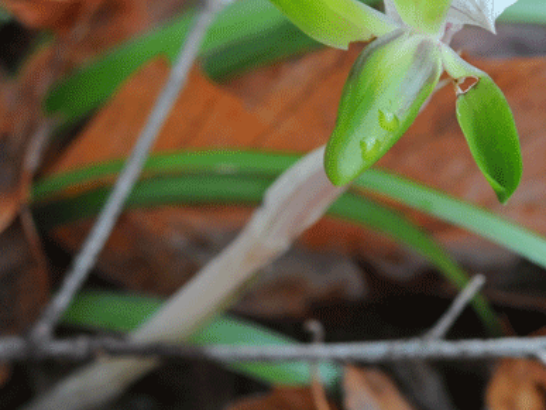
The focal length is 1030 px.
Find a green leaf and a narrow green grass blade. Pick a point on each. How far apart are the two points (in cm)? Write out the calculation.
Green leaf: at (209, 334), depth ≈ 16.4 cm
Narrow green grass blade: at (236, 194), depth ≈ 16.4 cm
Offset across the image ≈ 2.3 cm
Depth offset = 16.4 − 16.4 = 0.0 cm
Straight-line distance = √(offset across the image² + depth offset²) = √(2.3² + 0.0²) = 2.3 cm
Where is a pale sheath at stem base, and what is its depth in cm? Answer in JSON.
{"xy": [196, 294], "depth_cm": 14.2}
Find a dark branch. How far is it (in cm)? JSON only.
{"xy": [263, 355], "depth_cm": 14.7}
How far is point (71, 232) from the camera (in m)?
0.18
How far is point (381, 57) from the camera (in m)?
0.11
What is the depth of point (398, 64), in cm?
10.6
